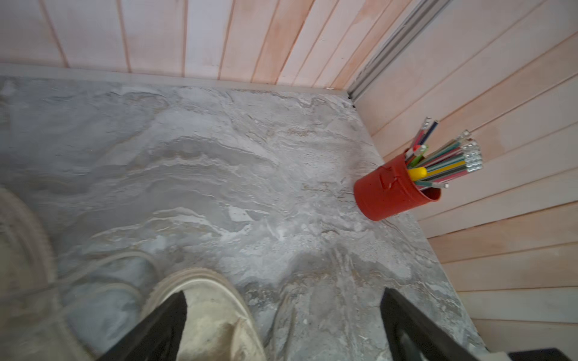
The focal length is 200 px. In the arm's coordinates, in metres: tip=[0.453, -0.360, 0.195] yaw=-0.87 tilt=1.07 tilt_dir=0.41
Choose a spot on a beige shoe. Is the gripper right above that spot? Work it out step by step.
Beige shoe: pixel (219, 332)
Where the gripper would land: (224, 305)
Gap right in the image ≈ 0.000 m
Gap up in the image ≈ -0.021 m
Image right, in the arm's axes = (cos(yaw), sin(yaw)) = (cos(-0.87), sin(-0.87)) = (0.645, -0.764)
Image up, in the arm's axes = (-sin(yaw), cos(yaw)) = (0.764, 0.645)
Move = gap right × image right + gap up × image up = 0.000 × (0.645, -0.764) + (-0.021) × (0.764, 0.645) = (-0.016, -0.014) m
Target = tip + move = (0.453, -0.360) + (-0.016, -0.014) = (0.437, -0.374) m
Distance to move = √((-0.016)² + (-0.014)²) = 0.021 m
Lined up (within 0.02 m)? 0.021 ≥ 0.02, so no
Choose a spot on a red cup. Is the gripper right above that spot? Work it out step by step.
Red cup: pixel (386, 193)
Where the gripper would land: (224, 305)
Gap right in the image ≈ 0.255 m
Gap up in the image ≈ 0.159 m
Image right, in the arm's axes = (cos(yaw), sin(yaw)) = (cos(-0.87), sin(-0.87)) = (0.645, -0.764)
Image up, in the arm's axes = (-sin(yaw), cos(yaw)) = (0.764, 0.645)
Move = gap right × image right + gap up × image up = 0.255 × (0.645, -0.764) + 0.159 × (0.764, 0.645) = (0.286, -0.092) m
Target = tip + move = (0.453, -0.360) + (0.286, -0.092) = (0.739, -0.452) m
Distance to move = √(0.286² + (-0.092)²) = 0.300 m
Lined up (within 0.02 m)? 0.300 ≥ 0.02, so no
